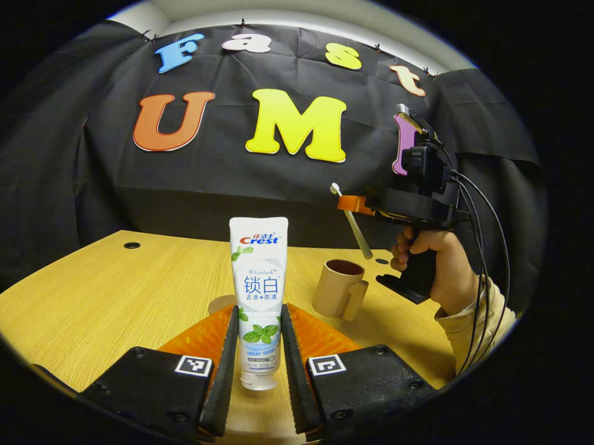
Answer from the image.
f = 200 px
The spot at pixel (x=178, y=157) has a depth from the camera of 20 inches.
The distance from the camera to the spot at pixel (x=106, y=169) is 16 inches.
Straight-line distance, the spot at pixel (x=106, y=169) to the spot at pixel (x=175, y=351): 29 inches.
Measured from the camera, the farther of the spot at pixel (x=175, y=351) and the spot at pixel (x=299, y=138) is the spot at pixel (x=299, y=138).
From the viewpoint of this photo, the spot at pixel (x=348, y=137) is 26 inches away.
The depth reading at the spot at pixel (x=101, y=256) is 12 inches.
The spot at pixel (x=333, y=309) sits 12 inches from the camera.
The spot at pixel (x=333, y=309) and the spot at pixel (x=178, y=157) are 25 inches apart.
